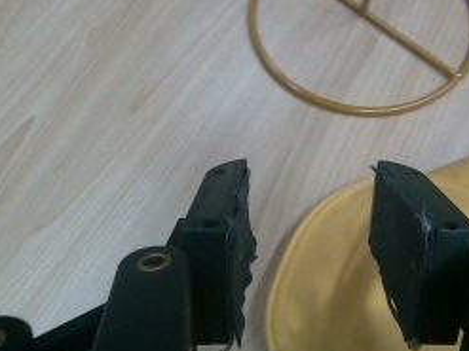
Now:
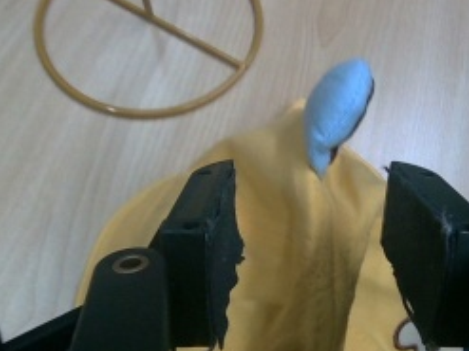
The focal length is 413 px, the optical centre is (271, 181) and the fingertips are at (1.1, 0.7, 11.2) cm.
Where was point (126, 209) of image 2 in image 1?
[325, 204]
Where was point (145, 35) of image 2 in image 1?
[355, 29]
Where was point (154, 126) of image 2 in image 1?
[356, 123]
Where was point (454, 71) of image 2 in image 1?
out of view
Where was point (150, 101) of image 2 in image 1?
[355, 97]
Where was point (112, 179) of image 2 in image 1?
[309, 170]
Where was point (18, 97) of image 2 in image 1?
[226, 72]
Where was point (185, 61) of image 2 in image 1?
[393, 62]
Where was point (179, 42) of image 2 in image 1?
[389, 41]
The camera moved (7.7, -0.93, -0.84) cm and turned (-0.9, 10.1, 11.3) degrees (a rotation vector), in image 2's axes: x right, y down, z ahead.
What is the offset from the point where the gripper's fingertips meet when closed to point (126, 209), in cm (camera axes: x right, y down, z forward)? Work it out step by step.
In image 1: (325, 204)
Lens distortion: small
Without the rotation = (325, 204) rotated by (0.9, -10.1, -11.3) degrees = (255, 194)
Disparity in x = 255 − 126 = 129 px
Pixels from centre = 255 − 271 = -16 px
Depth = (focal length × move right − pixels from centre × move ahead) ÷ disparity = (413 × 7.7 − (-16) × (-0.84)) ÷ 129 = (3180.1 − 13.44) ÷ 129 = 3166.66 ÷ 129 = 24.5 cm
Right of the camera = (x − centre x) × depth ÷ focal length = (126 − 271) × 24.5 ÷ 413 = -8.6 cm
Down from the camera = (y − centre y) × depth ÷ focal length = (209 − 181) × 24.5 ÷ 413 = 1.7 cm
Offset = (right, down, depth) − fingertips = (-8.6, 1.7, 24.5) − (1.1, 0.7, 11.2) = (-9.7, 1.0, 13.3) cm
If I closed now, would that point be between the fingertips? no
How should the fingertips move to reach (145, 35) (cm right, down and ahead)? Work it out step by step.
In image 1: (355, 29)
Lens distortion: small
Without the rotation = (355, 29) rotated by (0.9, -10.1, -11.3) degrees = (250, 17)
Disparity in x = 250 − 145 = 105 px
Pixels from centre = 250 − 271 = -21 px
Depth = (focal length × move right − pixels from centre × move ahead) ÷ disparity = (413 × 7.7 − (-21) × (-0.84)) ÷ 105 = (3180.1 − 17.64) ÷ 105 = 3162.46 ÷ 105 = 30.1 cm
Right of the camera ≈ -9.3 cm
Down from the camera ≈ -10.8 cm
Offset = (right, down, depth) − fingertips = (-9.3, -10.8, 30.1) − (1.1, 0.7, 11.2) = (-10.4, -11.5, 18.9) cm
If I closed now, would that point be between the fingertips? no
